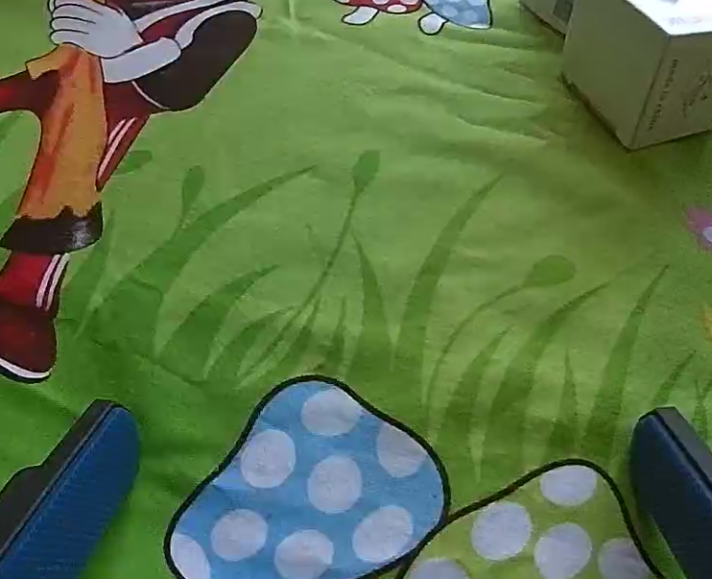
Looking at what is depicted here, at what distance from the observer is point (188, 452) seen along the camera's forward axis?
117 mm

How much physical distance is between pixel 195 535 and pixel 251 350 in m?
0.043

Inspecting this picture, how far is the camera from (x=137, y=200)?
154 millimetres

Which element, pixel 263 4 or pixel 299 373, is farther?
pixel 263 4

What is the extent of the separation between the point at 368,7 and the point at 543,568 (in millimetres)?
193

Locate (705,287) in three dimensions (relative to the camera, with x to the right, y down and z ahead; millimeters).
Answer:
(90, 1, 134)

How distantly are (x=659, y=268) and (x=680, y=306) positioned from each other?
1.2 cm

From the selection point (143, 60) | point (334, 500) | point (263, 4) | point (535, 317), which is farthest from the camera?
point (263, 4)

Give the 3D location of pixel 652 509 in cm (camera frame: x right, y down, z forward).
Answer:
(5.7, 4.5, 10.0)

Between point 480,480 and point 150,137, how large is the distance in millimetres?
132

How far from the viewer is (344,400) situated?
12.3cm

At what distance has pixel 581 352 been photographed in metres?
0.127

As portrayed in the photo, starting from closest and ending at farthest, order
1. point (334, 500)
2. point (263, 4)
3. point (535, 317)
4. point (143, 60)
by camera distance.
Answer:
1. point (334, 500)
2. point (535, 317)
3. point (143, 60)
4. point (263, 4)

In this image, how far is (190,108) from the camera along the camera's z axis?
17.4cm

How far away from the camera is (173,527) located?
4.24 inches

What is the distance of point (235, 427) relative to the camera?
120 millimetres

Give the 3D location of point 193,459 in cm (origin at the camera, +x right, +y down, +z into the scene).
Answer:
(-3.4, 3.6, 11.6)

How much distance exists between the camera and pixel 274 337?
131 mm

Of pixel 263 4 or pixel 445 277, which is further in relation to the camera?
pixel 263 4

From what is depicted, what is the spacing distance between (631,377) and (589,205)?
5.1cm

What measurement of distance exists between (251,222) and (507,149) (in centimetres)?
7.5

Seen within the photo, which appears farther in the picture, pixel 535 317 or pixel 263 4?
pixel 263 4

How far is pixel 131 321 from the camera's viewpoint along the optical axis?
0.438 feet
